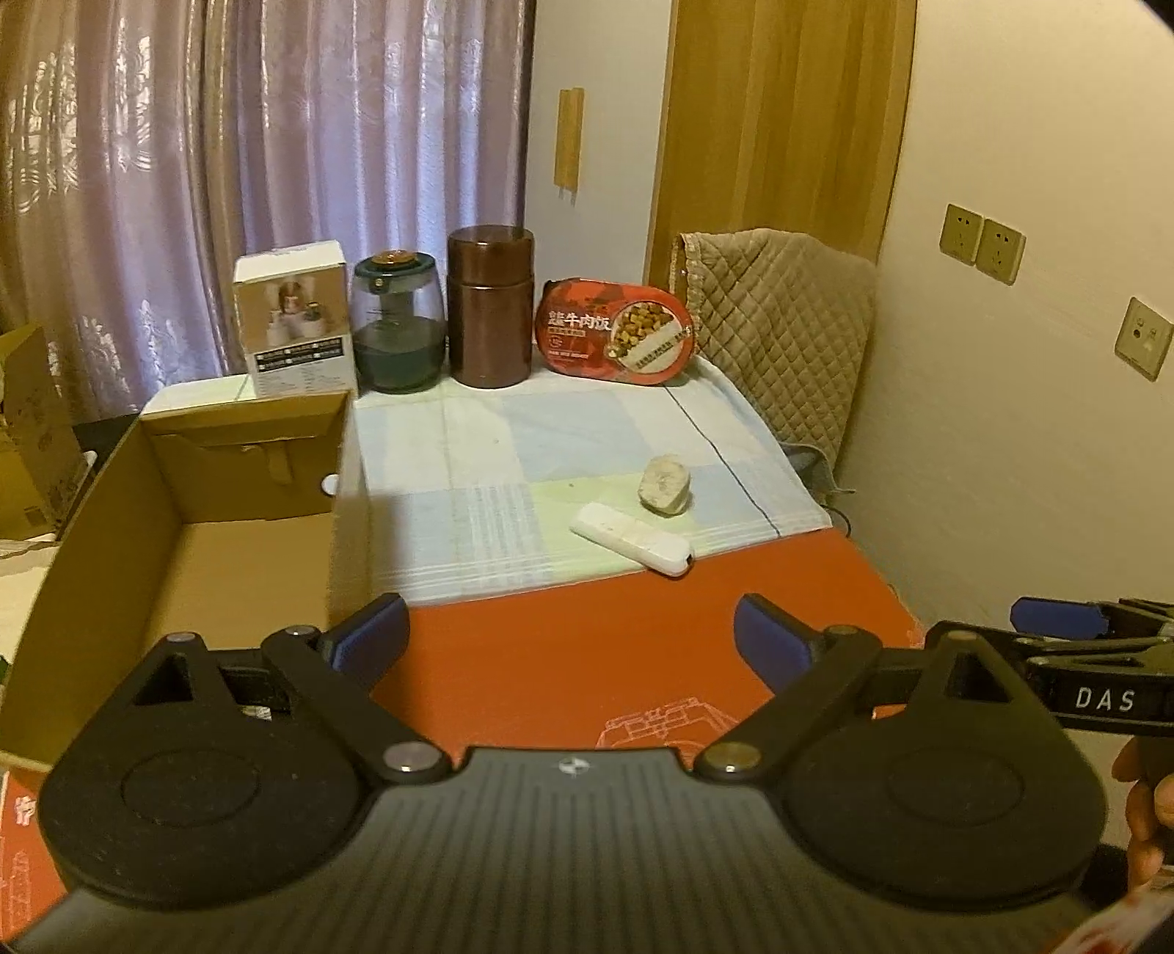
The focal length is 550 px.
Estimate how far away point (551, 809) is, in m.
0.052
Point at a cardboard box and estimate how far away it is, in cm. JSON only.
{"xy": [183, 529], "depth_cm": 43.0}
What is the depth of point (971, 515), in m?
0.779
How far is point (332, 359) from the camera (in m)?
0.596
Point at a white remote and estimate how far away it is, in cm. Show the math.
Position in the image: (630, 545)
Endpoints: (575, 514), (689, 562)
Size in the image = √((689 − 575)² + (562 − 514)²) = 124 px
Real size ≈ 11.0 cm
Distance = focal length × real size / size in the image = 550 × 11.0 / 124 = 48.8 cm
